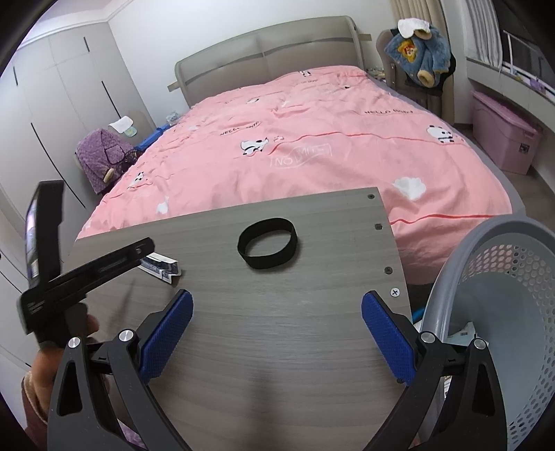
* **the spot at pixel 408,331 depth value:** 7.0 centimeters.
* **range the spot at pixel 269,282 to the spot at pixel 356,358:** 10.4 centimeters.
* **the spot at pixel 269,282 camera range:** 19.5 centimeters.
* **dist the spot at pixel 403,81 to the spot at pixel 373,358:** 162.6 centimeters.
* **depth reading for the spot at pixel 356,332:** 14.4 centimeters.
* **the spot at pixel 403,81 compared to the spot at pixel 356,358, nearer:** The spot at pixel 356,358.
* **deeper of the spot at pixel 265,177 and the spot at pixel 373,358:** The spot at pixel 265,177.
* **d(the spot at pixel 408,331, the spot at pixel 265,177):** 40.8 centimeters.
